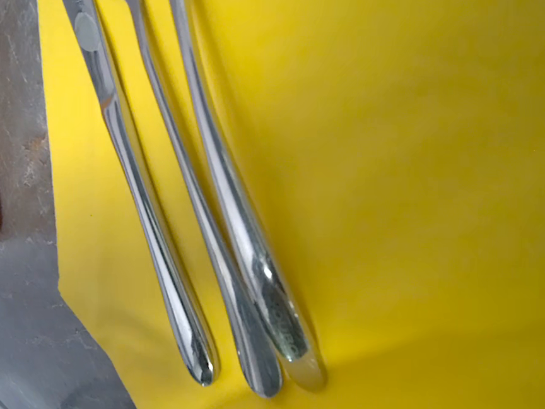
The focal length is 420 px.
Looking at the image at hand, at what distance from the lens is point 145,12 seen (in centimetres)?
12.3

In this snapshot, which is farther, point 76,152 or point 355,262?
point 76,152

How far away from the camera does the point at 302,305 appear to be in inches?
4.46

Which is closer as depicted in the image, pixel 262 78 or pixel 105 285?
pixel 262 78

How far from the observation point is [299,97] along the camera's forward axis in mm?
100

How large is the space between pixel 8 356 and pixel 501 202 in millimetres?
419

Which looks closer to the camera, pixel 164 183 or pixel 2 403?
pixel 164 183

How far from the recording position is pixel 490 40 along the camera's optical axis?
79 millimetres

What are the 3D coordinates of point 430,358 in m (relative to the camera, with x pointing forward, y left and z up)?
(0.095, -0.032, -0.031)

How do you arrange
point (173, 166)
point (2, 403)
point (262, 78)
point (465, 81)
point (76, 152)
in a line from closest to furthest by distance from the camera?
point (465, 81)
point (262, 78)
point (173, 166)
point (76, 152)
point (2, 403)

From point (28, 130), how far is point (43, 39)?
0.174ft

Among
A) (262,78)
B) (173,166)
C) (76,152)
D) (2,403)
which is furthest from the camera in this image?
(2,403)

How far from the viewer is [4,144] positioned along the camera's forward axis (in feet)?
0.727

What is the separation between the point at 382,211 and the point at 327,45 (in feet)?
0.110

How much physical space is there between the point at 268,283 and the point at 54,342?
213 mm

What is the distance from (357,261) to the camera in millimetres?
101

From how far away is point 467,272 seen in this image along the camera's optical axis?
88 millimetres

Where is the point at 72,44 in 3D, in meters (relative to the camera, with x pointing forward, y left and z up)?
(0.151, 0.073, 0.055)

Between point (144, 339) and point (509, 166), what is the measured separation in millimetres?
142

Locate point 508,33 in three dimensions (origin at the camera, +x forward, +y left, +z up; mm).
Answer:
(77, -34, 23)

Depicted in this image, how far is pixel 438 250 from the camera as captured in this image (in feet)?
0.296

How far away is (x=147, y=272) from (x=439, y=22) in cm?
11.7

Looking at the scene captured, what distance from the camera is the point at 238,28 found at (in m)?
0.106
